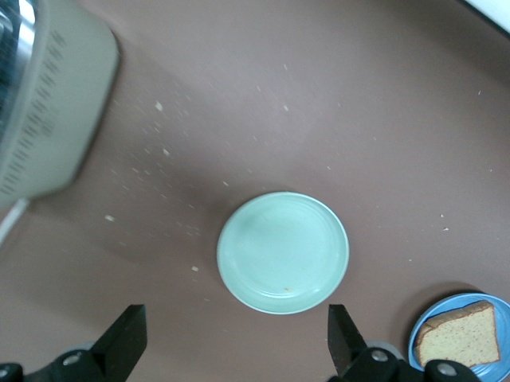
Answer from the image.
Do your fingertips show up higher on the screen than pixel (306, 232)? no
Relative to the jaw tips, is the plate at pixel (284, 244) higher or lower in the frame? higher
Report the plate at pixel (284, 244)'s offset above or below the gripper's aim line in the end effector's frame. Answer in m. 0.045 m down
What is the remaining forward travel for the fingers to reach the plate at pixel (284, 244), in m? 0.318 m
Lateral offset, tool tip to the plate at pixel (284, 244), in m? 0.051 m to the right
